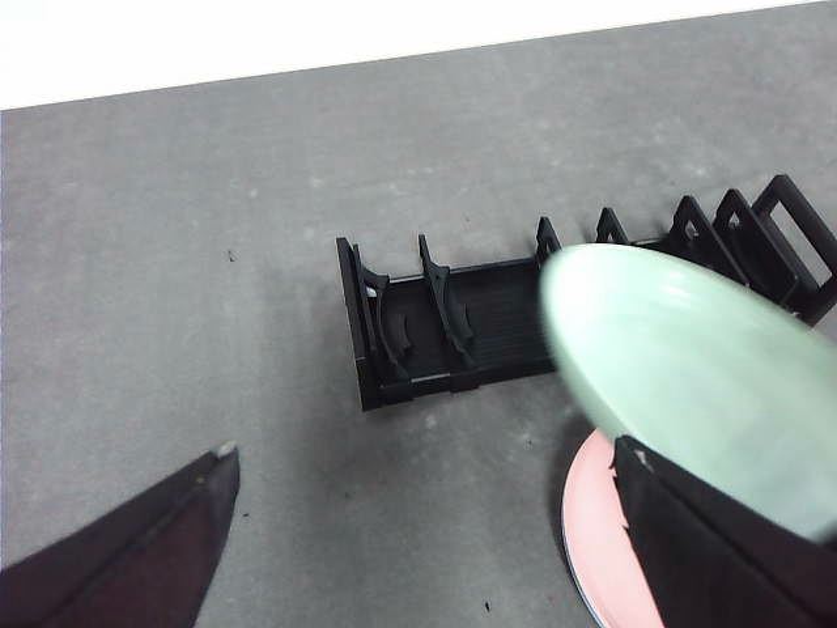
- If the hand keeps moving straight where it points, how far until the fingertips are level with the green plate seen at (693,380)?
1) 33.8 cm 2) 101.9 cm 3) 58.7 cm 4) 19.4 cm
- 4) 19.4 cm
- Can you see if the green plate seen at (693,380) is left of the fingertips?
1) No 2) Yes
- 1) No
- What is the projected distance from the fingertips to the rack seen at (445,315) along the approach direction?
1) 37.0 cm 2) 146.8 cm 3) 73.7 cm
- 1) 37.0 cm
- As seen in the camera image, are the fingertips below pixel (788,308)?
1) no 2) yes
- 2) yes
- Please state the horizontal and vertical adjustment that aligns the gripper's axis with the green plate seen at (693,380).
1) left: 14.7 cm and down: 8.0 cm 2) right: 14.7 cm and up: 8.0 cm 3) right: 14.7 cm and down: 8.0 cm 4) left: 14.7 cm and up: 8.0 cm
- 3) right: 14.7 cm and down: 8.0 cm
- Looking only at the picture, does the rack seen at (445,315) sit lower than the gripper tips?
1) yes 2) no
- 2) no
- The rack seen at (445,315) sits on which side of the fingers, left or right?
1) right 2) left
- 1) right
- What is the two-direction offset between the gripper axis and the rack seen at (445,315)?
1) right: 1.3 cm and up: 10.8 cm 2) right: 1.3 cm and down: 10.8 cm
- 2) right: 1.3 cm and down: 10.8 cm
